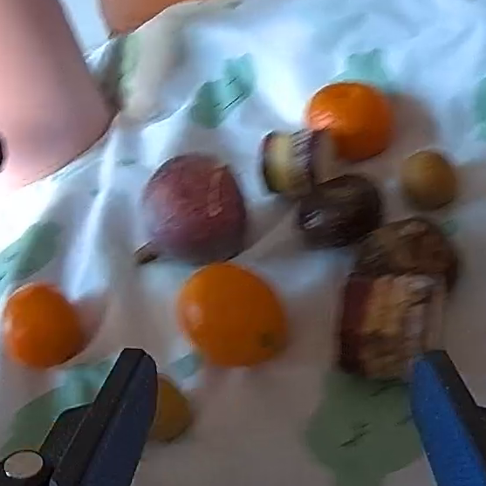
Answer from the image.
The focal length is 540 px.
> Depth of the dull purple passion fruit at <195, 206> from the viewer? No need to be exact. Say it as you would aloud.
twenty-one centimetres
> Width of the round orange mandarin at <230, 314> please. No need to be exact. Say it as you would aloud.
four centimetres
